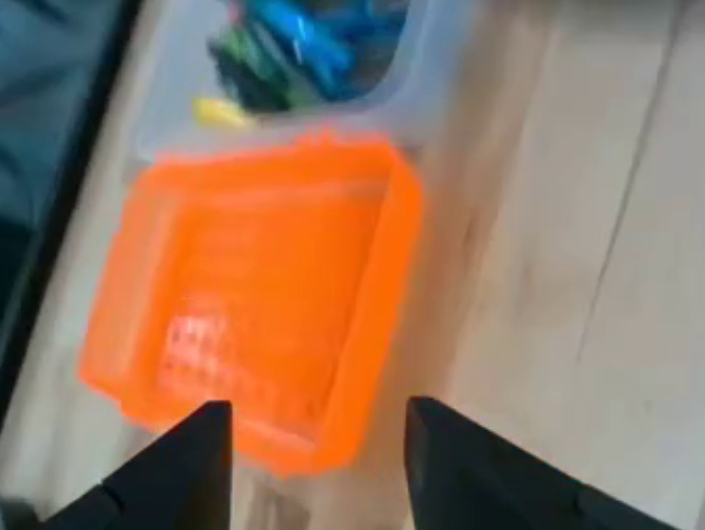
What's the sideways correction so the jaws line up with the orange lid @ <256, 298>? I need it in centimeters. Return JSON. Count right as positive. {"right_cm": -1.3}
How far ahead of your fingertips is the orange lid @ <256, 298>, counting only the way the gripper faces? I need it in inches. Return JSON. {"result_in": 8.9}
